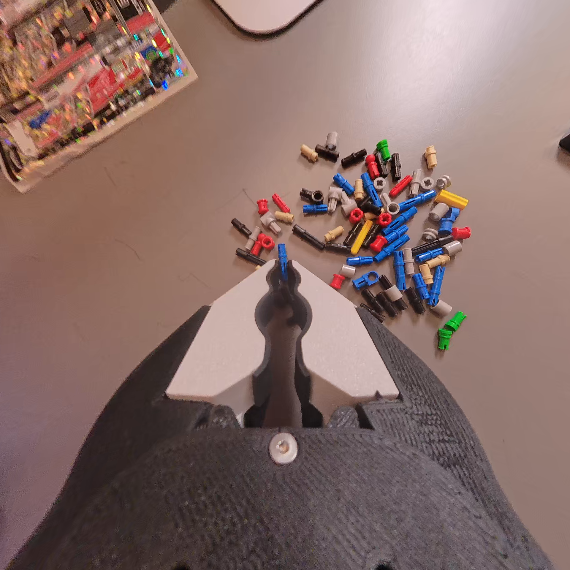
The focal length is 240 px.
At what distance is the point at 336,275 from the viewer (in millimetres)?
149

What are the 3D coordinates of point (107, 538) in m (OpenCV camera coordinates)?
(-0.029, 0.041, 0.039)

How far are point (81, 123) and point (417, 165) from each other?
0.247 m

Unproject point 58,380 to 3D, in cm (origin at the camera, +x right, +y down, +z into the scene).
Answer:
(-16.1, 6.8, 17.1)

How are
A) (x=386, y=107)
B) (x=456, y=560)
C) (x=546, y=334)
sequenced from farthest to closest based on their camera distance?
(x=386, y=107)
(x=546, y=334)
(x=456, y=560)

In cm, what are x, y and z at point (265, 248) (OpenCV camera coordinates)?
(-1.2, -2.4, 15.4)

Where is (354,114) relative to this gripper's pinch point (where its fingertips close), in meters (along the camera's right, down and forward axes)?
(0.047, -0.100, 0.007)

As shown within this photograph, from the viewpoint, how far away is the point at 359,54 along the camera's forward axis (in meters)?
0.162

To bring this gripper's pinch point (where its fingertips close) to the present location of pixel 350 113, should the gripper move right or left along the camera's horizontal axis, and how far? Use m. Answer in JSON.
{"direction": "right", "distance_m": 0.044}

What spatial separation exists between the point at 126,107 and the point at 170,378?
214 mm

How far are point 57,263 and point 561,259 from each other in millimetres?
332

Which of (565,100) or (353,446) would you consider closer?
(353,446)

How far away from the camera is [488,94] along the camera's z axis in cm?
15.0

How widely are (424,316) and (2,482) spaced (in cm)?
31.0

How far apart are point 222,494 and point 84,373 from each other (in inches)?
7.16

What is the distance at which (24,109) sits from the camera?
19.0 cm

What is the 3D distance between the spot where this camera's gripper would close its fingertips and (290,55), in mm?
147

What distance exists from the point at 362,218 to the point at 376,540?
14.7 centimetres

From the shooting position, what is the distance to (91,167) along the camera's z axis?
0.181 m

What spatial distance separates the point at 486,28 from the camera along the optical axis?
15.3cm

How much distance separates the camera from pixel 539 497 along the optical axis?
130 mm

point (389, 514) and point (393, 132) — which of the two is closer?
point (389, 514)

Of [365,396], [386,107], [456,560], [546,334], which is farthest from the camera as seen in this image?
[386,107]

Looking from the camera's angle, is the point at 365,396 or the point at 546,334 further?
the point at 546,334

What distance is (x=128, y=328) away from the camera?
0.168m

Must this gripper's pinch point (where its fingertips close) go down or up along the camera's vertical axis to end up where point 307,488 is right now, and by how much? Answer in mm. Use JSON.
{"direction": "down", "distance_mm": 52}

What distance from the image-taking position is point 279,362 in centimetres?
15.4
